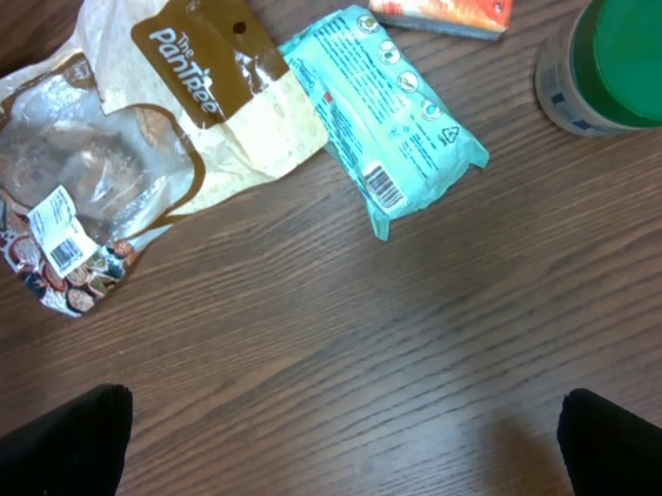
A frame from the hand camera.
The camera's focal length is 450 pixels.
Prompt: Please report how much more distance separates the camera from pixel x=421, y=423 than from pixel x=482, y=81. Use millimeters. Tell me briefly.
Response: Around 43 mm, I think.

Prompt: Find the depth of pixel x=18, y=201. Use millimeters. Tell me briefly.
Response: That's 291 mm.

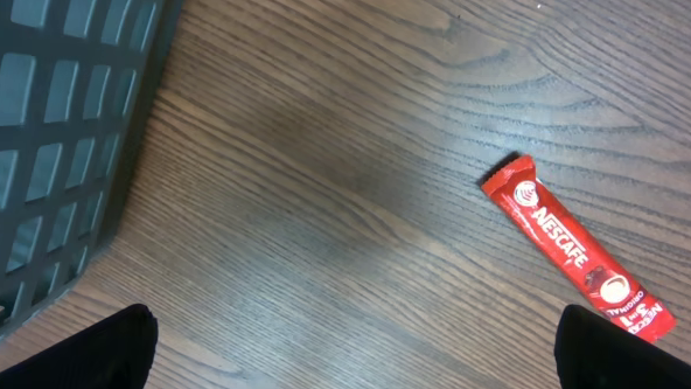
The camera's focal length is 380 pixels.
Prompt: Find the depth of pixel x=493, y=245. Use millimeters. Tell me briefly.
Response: That's 249 mm.

